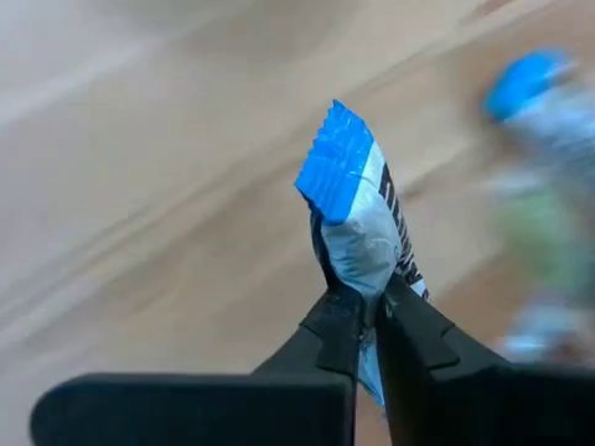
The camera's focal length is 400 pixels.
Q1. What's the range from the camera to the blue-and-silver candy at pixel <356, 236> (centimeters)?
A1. ~9.0 cm

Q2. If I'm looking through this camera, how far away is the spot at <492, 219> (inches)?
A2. ~6.3 in

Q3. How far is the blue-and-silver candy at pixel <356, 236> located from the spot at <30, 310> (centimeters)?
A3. ~11.3 cm

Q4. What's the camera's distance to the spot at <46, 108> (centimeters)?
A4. ~13.9 cm

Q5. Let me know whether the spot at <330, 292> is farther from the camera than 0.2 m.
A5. no

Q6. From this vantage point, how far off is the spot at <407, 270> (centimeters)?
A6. ~10.9 cm

